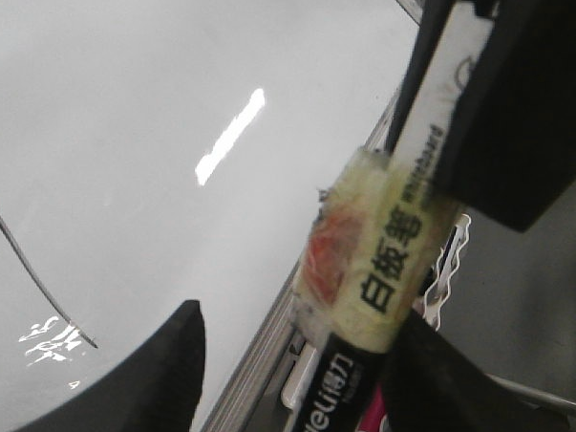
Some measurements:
Tell me if point (345,62) is nearer to the camera than 0.3 meters.
A. No
B. Yes
A
Tell me if point (316,58) is nearer to the camera than 0.2 meters.
A. No
B. Yes
A
Tell me if point (307,219) is nearer to the camera than 0.4 meters.
A. Yes
B. No
A
